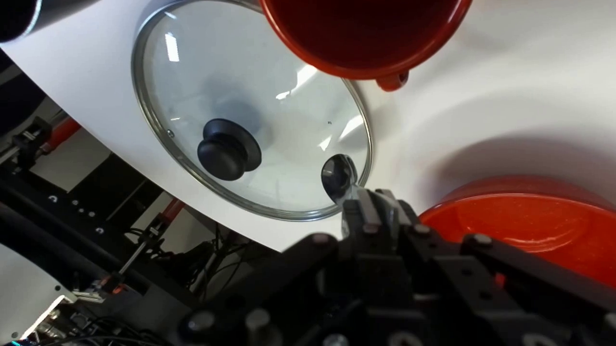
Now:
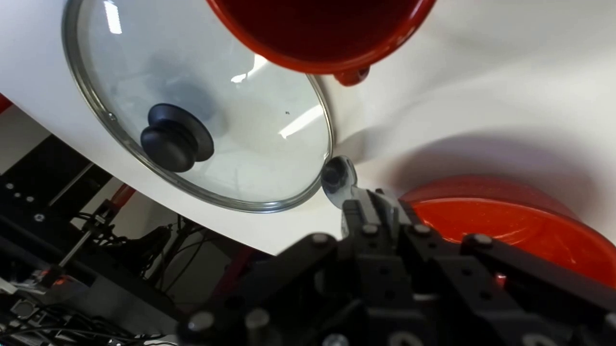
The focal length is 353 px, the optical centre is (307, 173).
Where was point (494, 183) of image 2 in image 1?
[533, 181]
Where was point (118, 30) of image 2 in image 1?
[176, 59]
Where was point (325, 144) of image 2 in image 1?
[364, 151]
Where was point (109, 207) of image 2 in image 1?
[161, 220]
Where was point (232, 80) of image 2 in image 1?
[276, 97]
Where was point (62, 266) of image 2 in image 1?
[121, 274]
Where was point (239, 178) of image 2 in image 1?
[282, 188]
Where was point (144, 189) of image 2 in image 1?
[193, 202]
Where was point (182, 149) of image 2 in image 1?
[234, 159]
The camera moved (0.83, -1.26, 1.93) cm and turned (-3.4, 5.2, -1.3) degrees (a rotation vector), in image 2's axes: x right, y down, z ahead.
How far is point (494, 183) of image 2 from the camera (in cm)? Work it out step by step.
Match in image 1: (533, 181)
Lens distortion: small
Corrected for the turn = (533, 181) rotated by (3.4, -5.2, 1.3) degrees = (490, 165)
Parallax in y = 165 - 183 = -18 px
Pixels from centre = 165 - 173 = -8 px
Depth = (focal length * move down - pixels from centre * move ahead) / parallax = (353 * (-1.26) - (-8) * 1.93) / (-18) = (-444.78 - (-15.44)) / (-18) = -429.34 / (-18) = 23.9 cm
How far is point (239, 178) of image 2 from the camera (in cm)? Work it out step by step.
Match in image 1: (282, 188)
Lens distortion: small
Corrected for the turn = (282, 188) rotated by (3.4, -5.2, 1.3) degrees = (249, 166)
Parallax in y = 166 - 178 = -12 px
Pixels from centre = 166 - 173 = -7 px
Depth = (focal length * move down - pixels from centre * move ahead) / parallax = (353 * (-1.26) - (-7) * 1.93) / (-12) = (-444.78 - (-13.51)) / (-12) = -431.27 / (-12) = 35.9 cm
